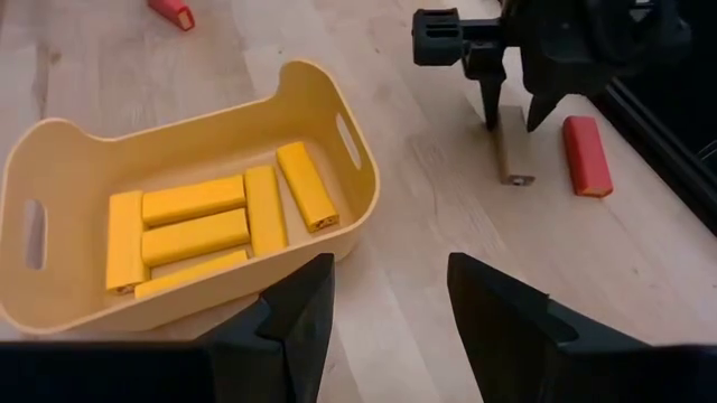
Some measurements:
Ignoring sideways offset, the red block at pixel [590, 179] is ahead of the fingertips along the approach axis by seven inches.
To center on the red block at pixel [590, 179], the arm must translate right.
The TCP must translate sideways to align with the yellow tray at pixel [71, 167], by eight inches to the left.
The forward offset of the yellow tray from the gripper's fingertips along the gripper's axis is five inches.
